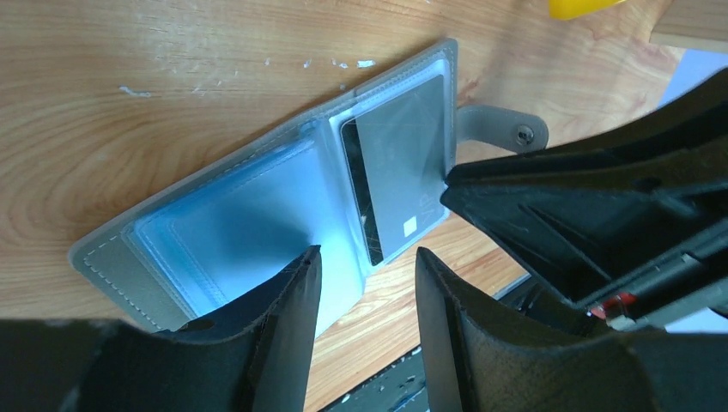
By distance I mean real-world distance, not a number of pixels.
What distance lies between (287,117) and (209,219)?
43 millimetres

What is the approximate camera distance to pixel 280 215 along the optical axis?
136 millimetres

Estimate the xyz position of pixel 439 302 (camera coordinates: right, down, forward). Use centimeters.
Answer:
(1.7, 2.4, 9.4)

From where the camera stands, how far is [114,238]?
102 millimetres

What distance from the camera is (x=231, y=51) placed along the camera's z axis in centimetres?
10.6

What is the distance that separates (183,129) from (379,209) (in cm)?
9.2

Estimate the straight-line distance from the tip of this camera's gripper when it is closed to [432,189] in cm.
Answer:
6.4

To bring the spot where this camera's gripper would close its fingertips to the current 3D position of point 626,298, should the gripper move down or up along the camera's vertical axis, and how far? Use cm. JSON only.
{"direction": "down", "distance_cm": 2.1}

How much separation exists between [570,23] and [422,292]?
22.0cm

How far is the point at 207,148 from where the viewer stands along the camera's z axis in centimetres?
11.4

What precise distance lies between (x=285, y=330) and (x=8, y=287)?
75mm

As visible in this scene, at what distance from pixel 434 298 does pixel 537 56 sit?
0.195 meters

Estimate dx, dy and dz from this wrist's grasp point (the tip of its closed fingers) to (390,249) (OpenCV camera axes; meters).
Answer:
(0.012, 0.003, 0.045)

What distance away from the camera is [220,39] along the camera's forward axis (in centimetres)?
10.2

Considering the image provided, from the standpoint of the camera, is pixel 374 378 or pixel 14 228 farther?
pixel 374 378

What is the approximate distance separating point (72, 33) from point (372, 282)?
16.9 cm

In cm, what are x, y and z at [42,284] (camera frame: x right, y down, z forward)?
(-8.9, 2.0, 9.9)

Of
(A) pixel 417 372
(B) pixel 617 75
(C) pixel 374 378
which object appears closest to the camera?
(C) pixel 374 378

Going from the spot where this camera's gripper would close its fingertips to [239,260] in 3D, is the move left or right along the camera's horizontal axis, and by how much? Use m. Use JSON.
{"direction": "left", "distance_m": 0.046}

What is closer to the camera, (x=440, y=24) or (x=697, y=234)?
(x=697, y=234)

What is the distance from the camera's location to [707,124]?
0.461ft

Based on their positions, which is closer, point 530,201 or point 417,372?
point 530,201

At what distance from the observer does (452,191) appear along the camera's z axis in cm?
17.5

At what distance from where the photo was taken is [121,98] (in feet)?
0.304

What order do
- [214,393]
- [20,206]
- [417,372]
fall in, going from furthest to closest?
[417,372] → [20,206] → [214,393]

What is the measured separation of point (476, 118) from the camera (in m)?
0.193

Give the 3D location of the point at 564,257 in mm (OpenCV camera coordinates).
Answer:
(90, 22, 171)
